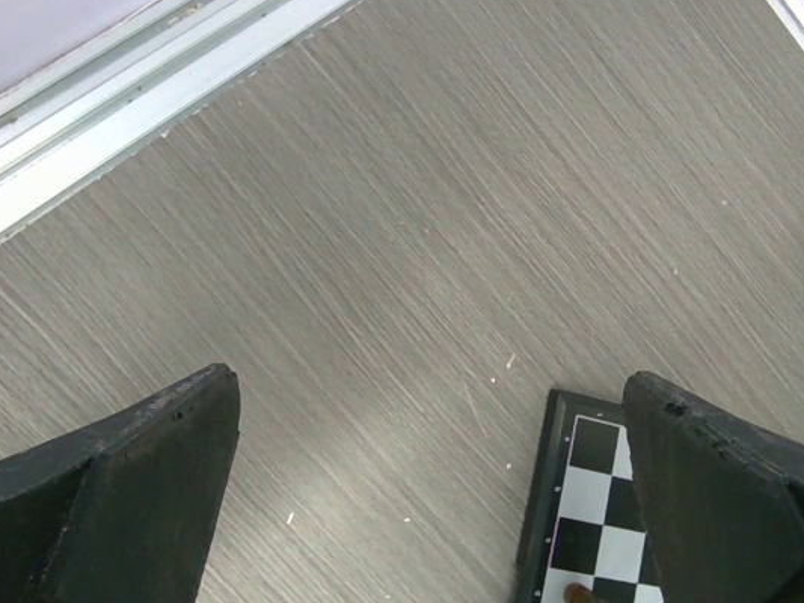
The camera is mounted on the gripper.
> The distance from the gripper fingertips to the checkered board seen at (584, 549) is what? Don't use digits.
thirty centimetres
